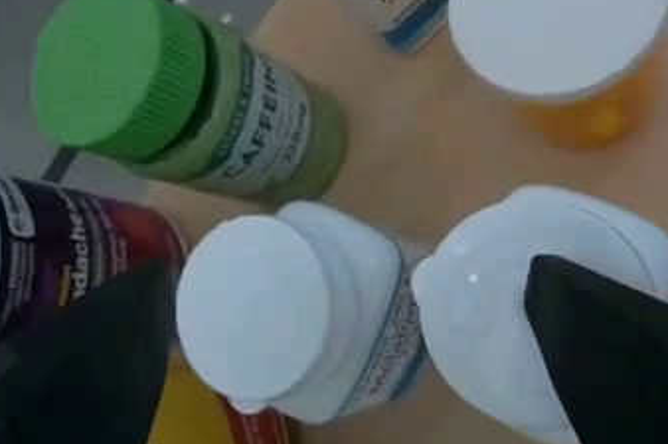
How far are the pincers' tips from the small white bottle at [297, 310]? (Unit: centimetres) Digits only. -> 2.1
